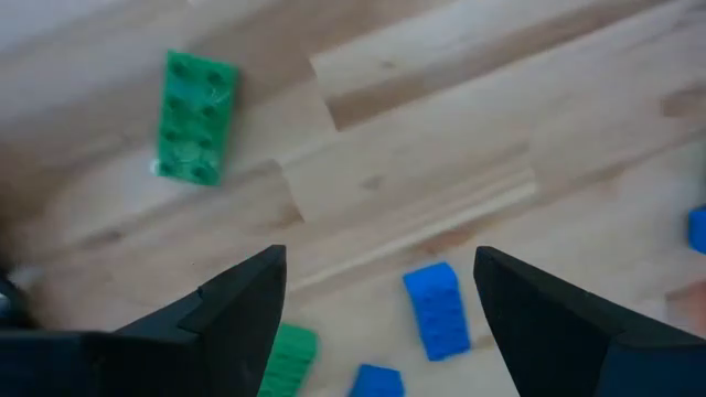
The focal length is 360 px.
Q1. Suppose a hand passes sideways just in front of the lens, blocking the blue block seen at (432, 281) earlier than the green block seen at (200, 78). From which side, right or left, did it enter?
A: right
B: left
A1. A

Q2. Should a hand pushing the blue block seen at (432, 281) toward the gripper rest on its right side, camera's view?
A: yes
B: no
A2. A

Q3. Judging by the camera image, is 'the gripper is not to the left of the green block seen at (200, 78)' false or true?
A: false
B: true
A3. B

